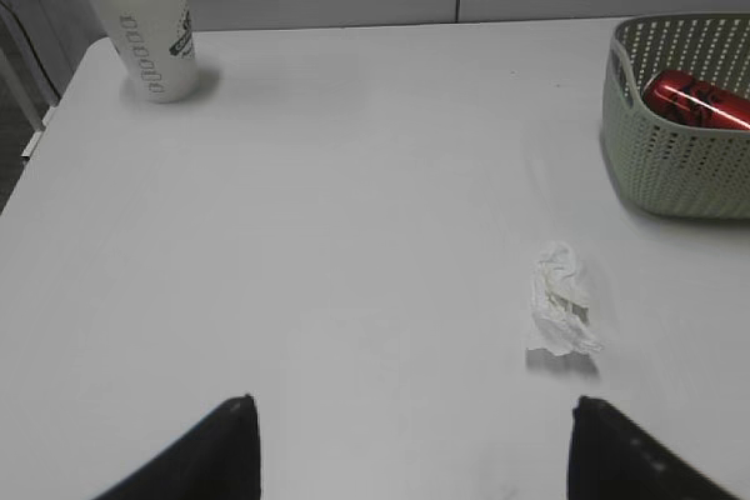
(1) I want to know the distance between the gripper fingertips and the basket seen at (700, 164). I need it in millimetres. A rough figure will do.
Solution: 408 mm.
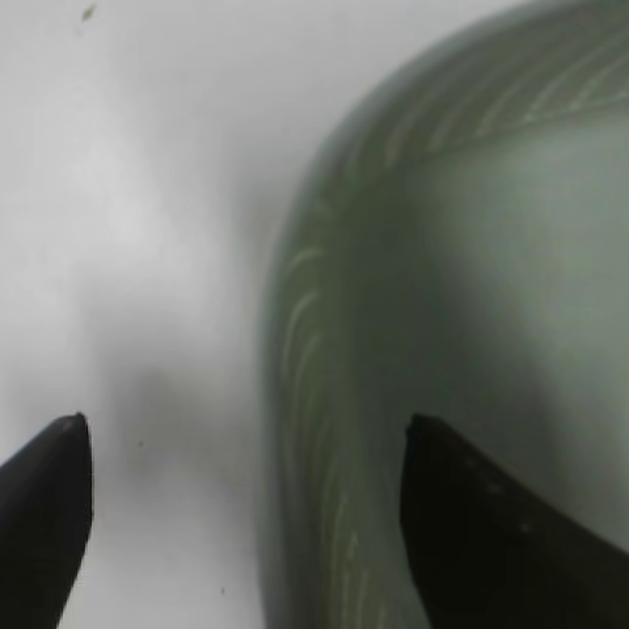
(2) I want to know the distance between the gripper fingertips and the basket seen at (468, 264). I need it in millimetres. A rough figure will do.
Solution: 87 mm.
